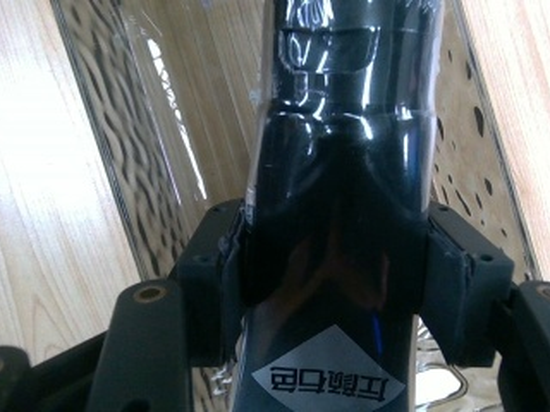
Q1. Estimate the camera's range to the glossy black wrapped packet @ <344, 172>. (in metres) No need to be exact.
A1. about 0.07 metres

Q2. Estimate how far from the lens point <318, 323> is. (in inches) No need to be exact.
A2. about 3 inches

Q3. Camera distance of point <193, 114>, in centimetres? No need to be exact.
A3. about 22 centimetres

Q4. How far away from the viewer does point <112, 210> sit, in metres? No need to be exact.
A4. about 0.23 metres

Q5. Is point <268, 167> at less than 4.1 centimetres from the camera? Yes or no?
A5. no

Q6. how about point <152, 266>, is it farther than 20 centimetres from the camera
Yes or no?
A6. no

